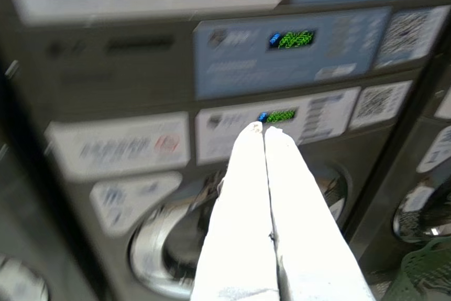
Input: Output the position of the Commercial Dryer label relative to the camera: x, y, z in centimeters, axes x right, y down, z forward.
Output: (-14.3, -2.1, 52.1)
